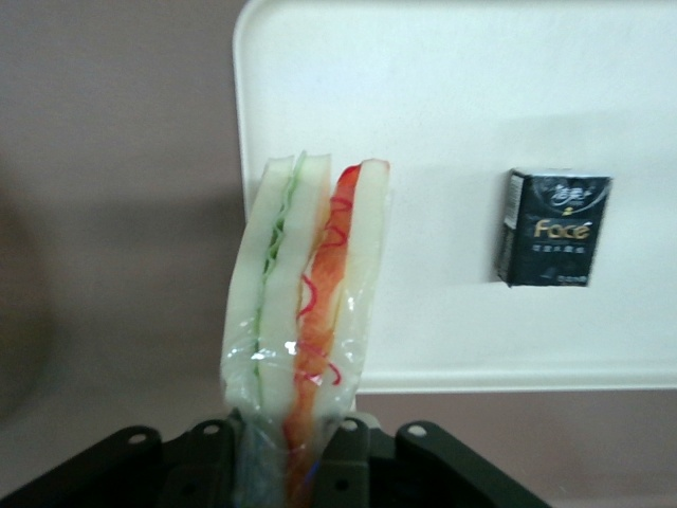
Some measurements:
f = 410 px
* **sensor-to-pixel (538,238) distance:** 25.3 cm
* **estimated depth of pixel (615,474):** 35.2 cm
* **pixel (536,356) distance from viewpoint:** 31.3 cm
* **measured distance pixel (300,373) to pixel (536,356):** 25.6 cm
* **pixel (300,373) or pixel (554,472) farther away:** pixel (554,472)
